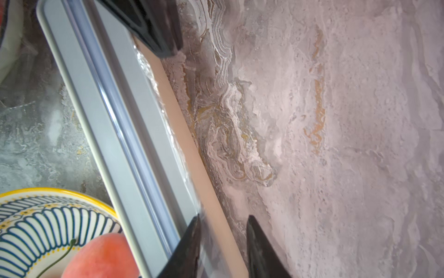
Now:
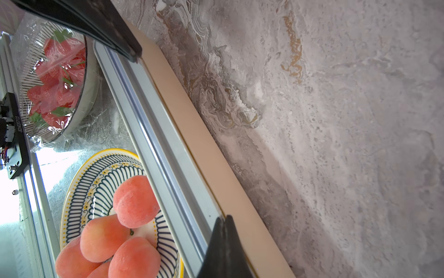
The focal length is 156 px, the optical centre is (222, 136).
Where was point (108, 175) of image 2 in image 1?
[33, 216]
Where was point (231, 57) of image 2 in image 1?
[255, 99]
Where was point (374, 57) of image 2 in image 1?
[374, 150]
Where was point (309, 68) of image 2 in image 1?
[327, 141]
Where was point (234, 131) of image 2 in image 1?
[244, 185]
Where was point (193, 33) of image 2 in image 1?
[211, 47]
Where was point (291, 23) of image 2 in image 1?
[320, 91]
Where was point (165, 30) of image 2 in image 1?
hidden
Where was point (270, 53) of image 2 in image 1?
[296, 112]
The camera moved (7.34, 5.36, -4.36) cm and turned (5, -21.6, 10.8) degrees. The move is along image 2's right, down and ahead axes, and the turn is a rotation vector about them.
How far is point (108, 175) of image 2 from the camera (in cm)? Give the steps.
Match in image 1: (33, 216)
Lens distortion: small, but non-square pixels can throw off triangulation
Depth ≈ 22.6 cm
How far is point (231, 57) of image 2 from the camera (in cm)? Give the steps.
Match in image 1: (255, 99)
Lens distortion: small, but non-square pixels can throw off triangulation
Depth ≈ 18.3 cm
